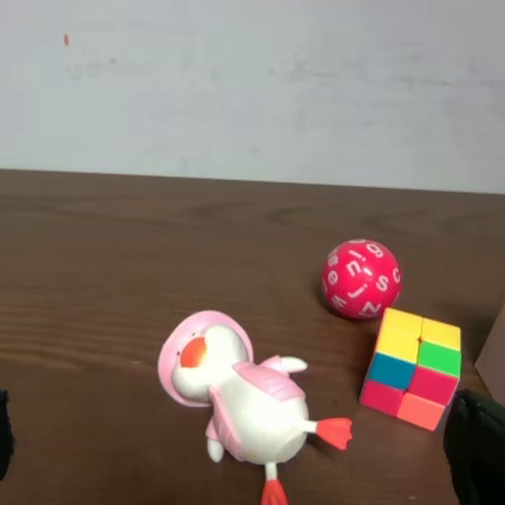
1. From the wrist camera's view, on which side of the gripper, left or right, could another object sit while sharing the red toy's side?
[a] right
[b] left
[a] right
2. From the camera's view, to which side is the gripper displaced from the red toy, right or left?
[a] right
[b] left
[b] left
